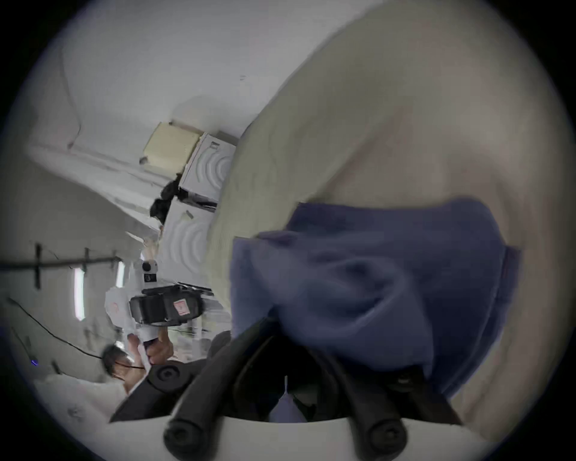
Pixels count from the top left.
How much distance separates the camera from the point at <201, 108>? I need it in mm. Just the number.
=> 1051
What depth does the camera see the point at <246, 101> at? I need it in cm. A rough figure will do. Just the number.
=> 99
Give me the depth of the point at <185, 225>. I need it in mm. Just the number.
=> 1083
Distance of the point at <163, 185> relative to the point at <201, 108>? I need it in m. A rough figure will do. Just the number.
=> 1.16
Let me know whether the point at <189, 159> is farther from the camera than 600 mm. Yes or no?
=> yes
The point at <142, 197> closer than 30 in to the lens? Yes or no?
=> no
